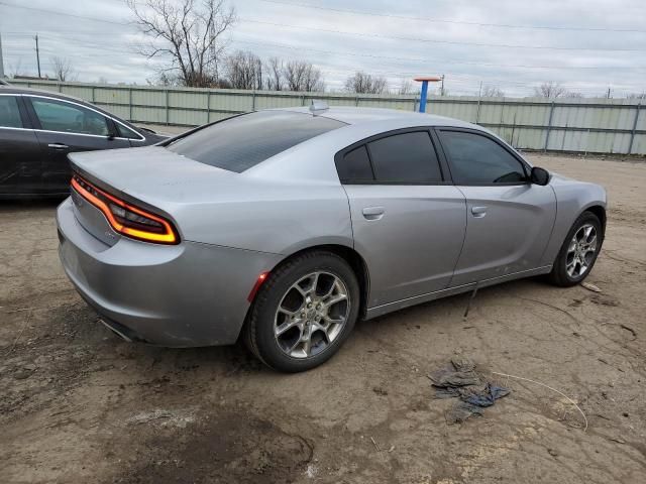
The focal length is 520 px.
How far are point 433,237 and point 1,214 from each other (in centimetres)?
570

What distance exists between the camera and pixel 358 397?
2859mm

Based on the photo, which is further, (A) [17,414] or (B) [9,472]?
(A) [17,414]

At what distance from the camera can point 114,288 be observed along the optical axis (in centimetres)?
253

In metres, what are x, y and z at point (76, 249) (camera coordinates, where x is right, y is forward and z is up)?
(-1.33, 2.78, -0.04)

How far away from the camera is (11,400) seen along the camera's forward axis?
104 inches

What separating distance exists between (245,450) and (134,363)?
3.50ft

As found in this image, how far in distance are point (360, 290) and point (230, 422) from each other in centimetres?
114

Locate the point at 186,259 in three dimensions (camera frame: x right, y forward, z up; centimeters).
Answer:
(-65, 244, -8)

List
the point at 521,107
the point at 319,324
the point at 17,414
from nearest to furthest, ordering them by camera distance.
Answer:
1. the point at 17,414
2. the point at 319,324
3. the point at 521,107

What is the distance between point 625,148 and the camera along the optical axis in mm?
22406

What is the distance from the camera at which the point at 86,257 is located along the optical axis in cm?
266

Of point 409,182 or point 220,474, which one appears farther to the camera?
point 409,182

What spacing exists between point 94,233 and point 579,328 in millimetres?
3463

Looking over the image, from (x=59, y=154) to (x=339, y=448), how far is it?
18.8ft

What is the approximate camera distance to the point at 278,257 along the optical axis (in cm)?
268

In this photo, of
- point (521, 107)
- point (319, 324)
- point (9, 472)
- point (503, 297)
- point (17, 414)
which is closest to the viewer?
point (9, 472)

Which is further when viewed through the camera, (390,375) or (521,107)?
(521,107)

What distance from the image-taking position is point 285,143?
3.12 m

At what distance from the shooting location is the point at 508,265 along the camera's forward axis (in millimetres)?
4070

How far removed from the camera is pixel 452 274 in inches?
144

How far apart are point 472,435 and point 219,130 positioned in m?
2.63

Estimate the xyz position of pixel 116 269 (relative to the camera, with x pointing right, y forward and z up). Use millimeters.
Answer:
(-995, 2484, -134)
